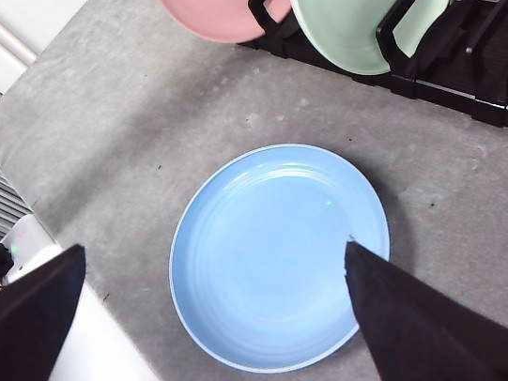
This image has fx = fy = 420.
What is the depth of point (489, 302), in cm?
28.8
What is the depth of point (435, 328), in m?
0.08
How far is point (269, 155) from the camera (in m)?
0.41
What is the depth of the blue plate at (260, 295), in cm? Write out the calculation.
Physical size ≈ 19.5 cm
Opposite edges: (229, 364), (322, 150)
Size in the image = √((322 - 229)² + (364 - 150)²) = 233 px
Depth = focal length × physical size / size in the image = 420 × 19.5 / 233 = 35.2 cm
